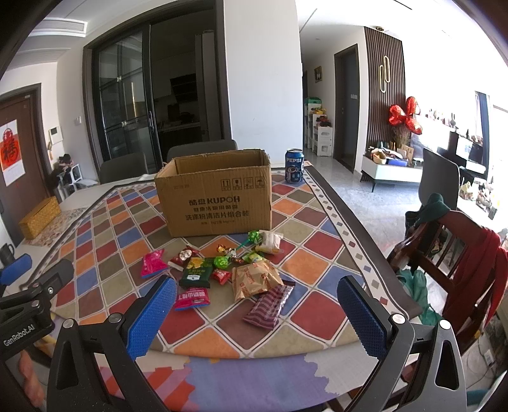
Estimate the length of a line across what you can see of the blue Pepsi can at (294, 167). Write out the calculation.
Physical size ≈ 11.4 cm
Edge pixels: (294, 148), (294, 183)
Size in the image = 183 - 148 = 35 px
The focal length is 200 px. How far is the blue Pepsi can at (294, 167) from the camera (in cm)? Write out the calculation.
Depth = focal length · physical size / size in the image = 200 · 11.4 / 35 = 65.1 cm
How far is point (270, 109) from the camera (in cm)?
140.0
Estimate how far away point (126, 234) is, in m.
0.446
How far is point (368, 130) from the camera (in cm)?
212.7
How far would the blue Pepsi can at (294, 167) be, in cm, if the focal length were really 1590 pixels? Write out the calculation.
Depth = focal length · physical size / size in the image = 1590 · 11.4 / 35 = 517.9 cm
